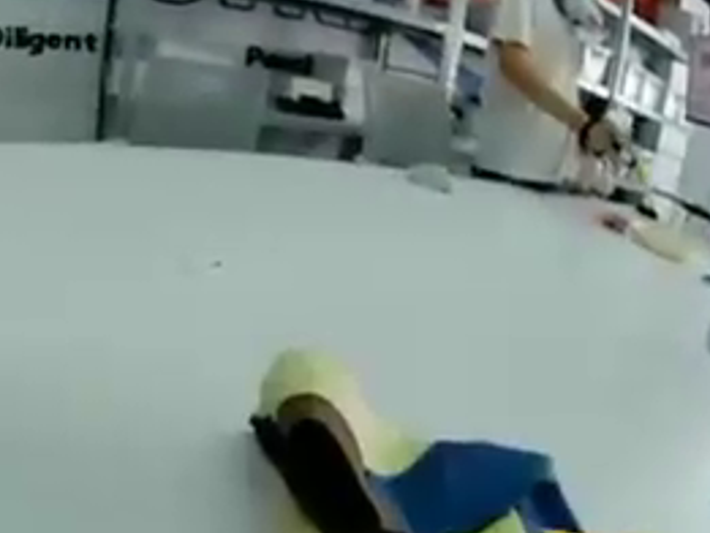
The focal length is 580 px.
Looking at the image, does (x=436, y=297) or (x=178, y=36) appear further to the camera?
(x=178, y=36)

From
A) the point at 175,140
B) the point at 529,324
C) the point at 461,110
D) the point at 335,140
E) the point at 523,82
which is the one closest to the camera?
the point at 529,324

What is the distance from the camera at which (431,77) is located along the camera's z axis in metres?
3.430

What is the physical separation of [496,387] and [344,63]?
2.519 metres

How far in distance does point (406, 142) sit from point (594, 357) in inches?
69.78

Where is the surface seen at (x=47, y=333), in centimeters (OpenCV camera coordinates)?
(-22.9, 5.0, 38.8)

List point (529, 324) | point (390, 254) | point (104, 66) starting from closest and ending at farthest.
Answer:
1. point (529, 324)
2. point (390, 254)
3. point (104, 66)

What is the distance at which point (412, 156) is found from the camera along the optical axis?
2283 millimetres

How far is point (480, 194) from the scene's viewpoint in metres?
1.358

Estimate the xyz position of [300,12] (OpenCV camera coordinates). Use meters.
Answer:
(-0.221, -1.347, 2.871)

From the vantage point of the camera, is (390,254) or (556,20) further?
(556,20)

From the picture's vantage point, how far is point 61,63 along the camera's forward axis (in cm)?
228.9

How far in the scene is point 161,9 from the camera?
2.459 m

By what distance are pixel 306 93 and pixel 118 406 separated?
2.529 meters

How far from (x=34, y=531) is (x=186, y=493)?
86 millimetres

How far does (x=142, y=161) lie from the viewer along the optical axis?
94.3cm

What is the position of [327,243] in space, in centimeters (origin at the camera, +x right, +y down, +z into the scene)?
(-3.4, -2.9, 74.0)

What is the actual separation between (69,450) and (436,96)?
7.881 ft

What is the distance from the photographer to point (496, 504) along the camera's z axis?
309 mm

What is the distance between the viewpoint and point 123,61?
190.0 centimetres

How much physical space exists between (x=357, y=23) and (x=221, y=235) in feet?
9.032

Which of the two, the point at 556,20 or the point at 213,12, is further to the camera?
the point at 213,12

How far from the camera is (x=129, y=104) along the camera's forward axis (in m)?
1.970
